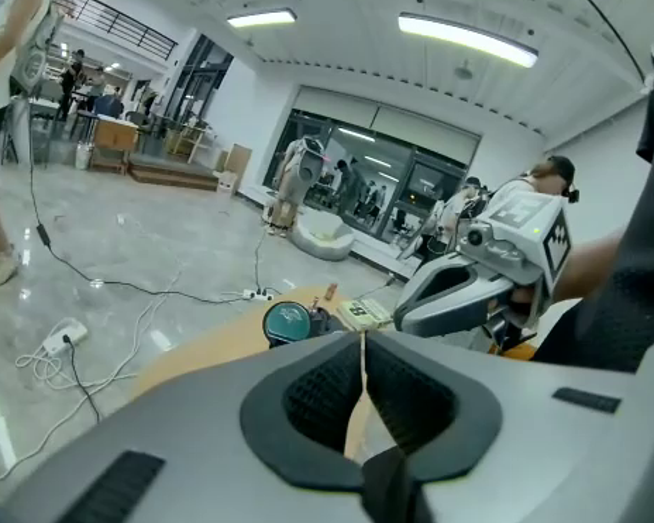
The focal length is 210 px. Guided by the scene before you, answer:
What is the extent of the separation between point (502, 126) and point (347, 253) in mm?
2979

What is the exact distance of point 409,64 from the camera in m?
1.929

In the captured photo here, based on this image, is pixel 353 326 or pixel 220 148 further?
pixel 220 148

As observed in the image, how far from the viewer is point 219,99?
389.9cm

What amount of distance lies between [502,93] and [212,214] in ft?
13.178

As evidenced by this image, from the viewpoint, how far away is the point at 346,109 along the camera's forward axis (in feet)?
10.197

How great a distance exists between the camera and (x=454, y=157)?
101.85 inches

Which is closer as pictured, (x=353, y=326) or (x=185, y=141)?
(x=353, y=326)

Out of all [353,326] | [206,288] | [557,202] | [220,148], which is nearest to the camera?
[557,202]

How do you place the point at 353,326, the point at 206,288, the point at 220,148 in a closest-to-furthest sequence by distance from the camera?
the point at 353,326 → the point at 206,288 → the point at 220,148

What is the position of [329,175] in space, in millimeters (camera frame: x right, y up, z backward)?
(9, 1497, -3521)

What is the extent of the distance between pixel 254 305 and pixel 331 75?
150.24 inches

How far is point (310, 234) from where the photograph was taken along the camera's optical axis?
280.2cm

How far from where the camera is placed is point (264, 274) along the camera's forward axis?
1939 millimetres

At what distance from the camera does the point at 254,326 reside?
2.290 ft

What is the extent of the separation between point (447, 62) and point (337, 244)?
8.894 feet

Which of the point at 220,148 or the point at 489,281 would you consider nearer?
the point at 489,281

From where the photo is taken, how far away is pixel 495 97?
1.680m

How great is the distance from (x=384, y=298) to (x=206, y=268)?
1.754 meters

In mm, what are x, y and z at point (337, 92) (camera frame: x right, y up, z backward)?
(87, 2929, -3018)

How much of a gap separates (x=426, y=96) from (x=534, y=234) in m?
3.557

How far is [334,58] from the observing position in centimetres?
248.7

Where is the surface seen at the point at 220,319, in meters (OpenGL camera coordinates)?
(-0.654, -0.360, -1.269)
